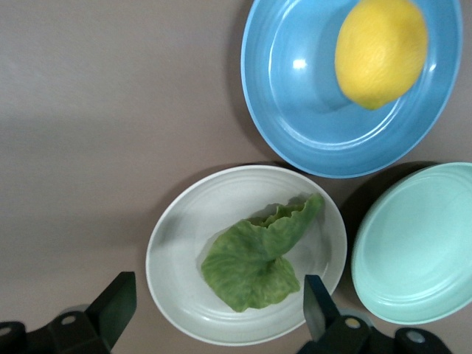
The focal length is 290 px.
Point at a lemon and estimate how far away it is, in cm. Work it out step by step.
Position in the image: (382, 38)
Edge pixels: (335, 54), (425, 54)
Size in the image = 425 − 335 = 90 px
Real size ≈ 6.4 cm
Distance = focal length × real size ÷ size in the image = 290 × 6.4 ÷ 90 = 20.6 cm
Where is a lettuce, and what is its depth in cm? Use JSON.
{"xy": [246, 271], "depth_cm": 29.0}
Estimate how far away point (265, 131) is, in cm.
24.2
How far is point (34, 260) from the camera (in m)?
0.27
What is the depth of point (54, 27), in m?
0.22
